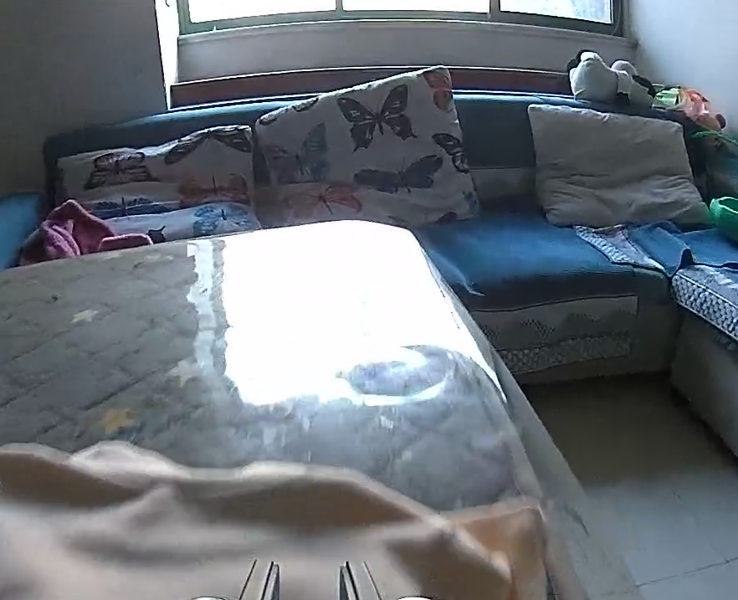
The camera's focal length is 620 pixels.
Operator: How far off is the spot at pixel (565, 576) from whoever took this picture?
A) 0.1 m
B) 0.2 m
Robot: B)
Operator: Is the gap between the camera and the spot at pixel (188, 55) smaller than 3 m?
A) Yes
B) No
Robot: A)
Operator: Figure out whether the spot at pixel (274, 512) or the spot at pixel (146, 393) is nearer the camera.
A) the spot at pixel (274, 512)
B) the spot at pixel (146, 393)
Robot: A)
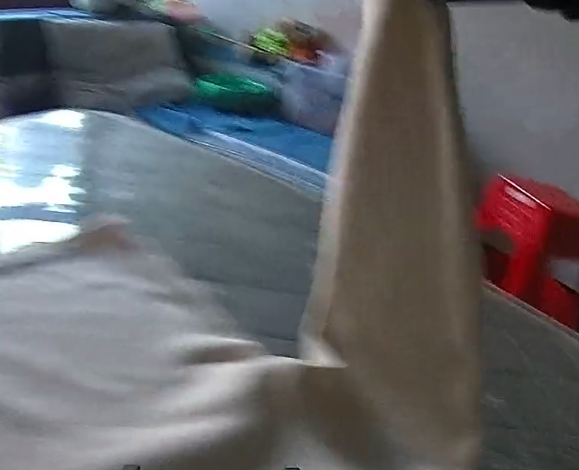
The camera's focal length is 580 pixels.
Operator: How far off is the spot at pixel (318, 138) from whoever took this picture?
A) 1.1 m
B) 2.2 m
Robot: B)
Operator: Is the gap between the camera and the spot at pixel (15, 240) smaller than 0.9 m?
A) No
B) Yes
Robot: B)
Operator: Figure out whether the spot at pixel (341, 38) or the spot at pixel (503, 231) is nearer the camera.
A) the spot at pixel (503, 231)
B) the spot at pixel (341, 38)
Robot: A)
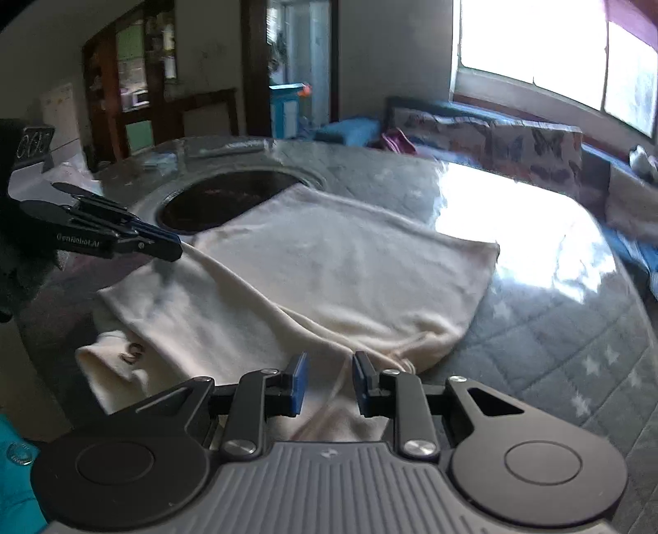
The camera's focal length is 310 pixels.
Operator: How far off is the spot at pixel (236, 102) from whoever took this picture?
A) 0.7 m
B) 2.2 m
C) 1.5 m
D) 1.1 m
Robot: B)
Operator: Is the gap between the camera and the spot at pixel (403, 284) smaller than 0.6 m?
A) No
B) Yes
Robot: B)
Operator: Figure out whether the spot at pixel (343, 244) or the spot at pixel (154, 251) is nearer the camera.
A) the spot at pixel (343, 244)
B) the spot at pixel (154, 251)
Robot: B)
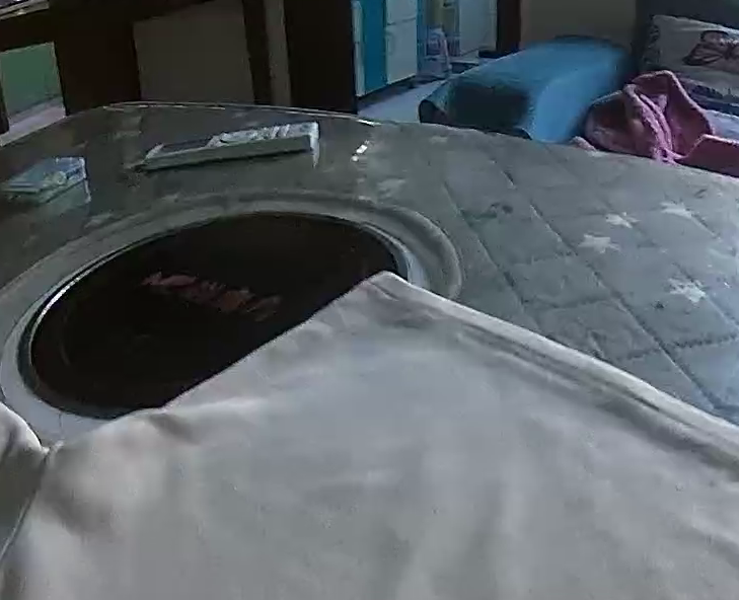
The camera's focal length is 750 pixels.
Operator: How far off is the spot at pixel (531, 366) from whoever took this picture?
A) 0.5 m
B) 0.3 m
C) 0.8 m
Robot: B)
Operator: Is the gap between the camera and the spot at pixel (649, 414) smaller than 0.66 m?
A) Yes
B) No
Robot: A)
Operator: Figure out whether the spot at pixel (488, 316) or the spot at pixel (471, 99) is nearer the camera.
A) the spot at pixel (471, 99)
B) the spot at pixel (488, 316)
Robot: B)
